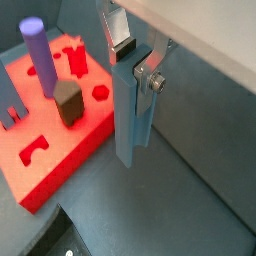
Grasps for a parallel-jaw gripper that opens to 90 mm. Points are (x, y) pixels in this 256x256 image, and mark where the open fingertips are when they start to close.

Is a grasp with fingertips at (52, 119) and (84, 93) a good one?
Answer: Yes

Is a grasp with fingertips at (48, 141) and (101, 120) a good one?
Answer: No

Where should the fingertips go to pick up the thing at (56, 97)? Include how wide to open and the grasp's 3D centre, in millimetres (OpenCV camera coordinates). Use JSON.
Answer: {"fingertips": [[51, 112], [88, 97]], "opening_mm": 65, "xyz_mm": [-94, -30, 270]}

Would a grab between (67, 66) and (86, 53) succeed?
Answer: Yes

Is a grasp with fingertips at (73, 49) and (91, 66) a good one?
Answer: Yes

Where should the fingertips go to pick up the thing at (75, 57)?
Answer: [[68, 68], [87, 53]]

